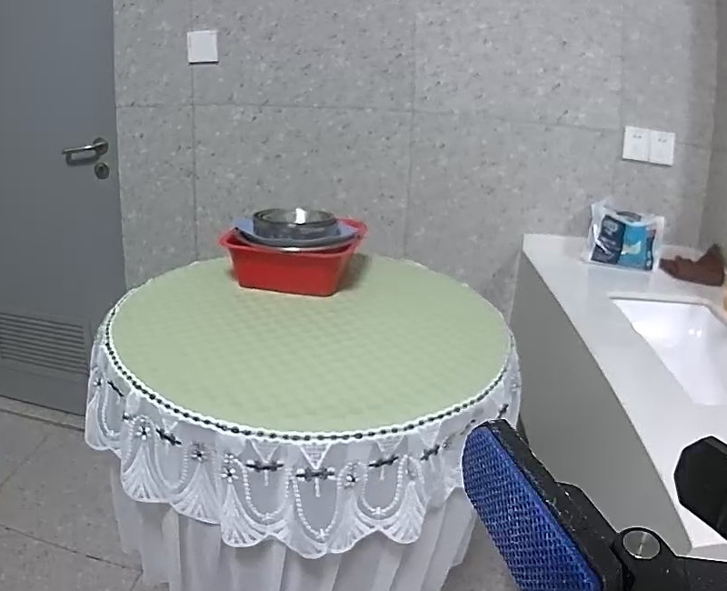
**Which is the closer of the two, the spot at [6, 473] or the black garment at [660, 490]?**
Not in the image

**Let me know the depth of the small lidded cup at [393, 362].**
No small lidded cup in view

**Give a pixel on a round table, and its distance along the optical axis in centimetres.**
[306, 342], 87 cm

